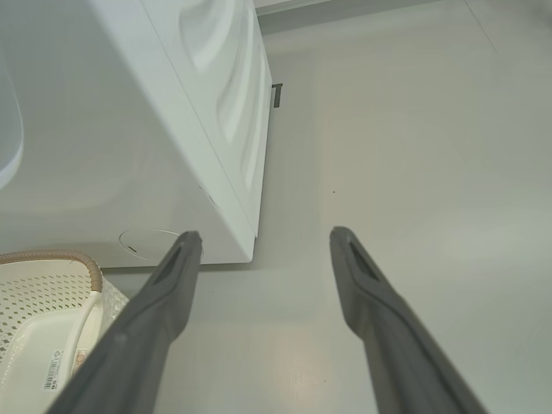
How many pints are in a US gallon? 8 pints
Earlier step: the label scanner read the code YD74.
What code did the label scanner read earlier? YD74
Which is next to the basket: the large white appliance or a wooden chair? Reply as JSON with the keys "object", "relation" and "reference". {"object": "large white appliance", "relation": "next to", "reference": "basket"}
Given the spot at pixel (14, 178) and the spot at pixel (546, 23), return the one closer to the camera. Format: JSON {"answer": "spot at pixel (14, 178)"}
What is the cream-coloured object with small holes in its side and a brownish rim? A basket
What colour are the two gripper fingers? The gripper fingers are dark grey.
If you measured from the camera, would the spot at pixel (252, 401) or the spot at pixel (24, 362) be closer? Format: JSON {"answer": "spot at pixel (252, 401)"}
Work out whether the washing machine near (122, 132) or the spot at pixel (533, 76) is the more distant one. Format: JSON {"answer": "spot at pixel (533, 76)"}
